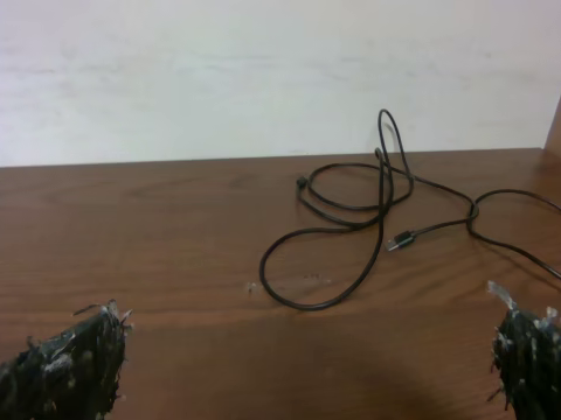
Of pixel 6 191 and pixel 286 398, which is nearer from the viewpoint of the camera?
pixel 286 398

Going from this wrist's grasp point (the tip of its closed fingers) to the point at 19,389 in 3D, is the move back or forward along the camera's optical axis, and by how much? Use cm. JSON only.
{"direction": "back", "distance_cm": 2.8}

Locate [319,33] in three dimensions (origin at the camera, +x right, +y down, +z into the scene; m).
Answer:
(0.056, -0.253, 0.536)

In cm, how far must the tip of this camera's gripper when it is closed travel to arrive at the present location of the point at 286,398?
19.3

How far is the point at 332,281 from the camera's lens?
0.365 meters

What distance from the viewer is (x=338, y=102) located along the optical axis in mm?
588

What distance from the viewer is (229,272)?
14.88 inches

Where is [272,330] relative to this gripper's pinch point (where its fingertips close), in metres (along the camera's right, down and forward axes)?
(-0.011, 0.066, 0.219)

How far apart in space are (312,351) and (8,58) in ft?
1.789

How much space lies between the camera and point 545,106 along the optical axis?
2.044 ft

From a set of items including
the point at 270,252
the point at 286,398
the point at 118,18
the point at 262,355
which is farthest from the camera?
the point at 118,18

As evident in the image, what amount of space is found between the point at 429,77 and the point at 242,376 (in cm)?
51.9

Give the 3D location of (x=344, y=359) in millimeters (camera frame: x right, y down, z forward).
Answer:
(49, 115, 288)

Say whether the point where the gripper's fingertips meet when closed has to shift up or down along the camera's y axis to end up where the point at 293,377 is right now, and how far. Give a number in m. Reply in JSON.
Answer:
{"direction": "down", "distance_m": 0.088}

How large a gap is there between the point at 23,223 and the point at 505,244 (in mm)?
552

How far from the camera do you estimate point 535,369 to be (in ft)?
0.241

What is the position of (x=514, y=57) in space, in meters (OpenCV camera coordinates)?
(0.372, -0.242, 0.577)

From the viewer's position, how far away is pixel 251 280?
367mm

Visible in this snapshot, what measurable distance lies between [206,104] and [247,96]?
0.062 meters

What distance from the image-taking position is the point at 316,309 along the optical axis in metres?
0.333

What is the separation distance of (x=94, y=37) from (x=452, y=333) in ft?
1.821

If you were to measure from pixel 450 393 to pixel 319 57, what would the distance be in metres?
0.463

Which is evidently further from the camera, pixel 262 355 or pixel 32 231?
pixel 32 231

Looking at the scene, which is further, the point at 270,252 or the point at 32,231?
the point at 32,231

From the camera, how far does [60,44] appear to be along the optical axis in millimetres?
516

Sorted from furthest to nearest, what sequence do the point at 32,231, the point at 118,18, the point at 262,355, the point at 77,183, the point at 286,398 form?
the point at 77,183
the point at 118,18
the point at 32,231
the point at 262,355
the point at 286,398

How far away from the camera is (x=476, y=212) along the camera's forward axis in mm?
469
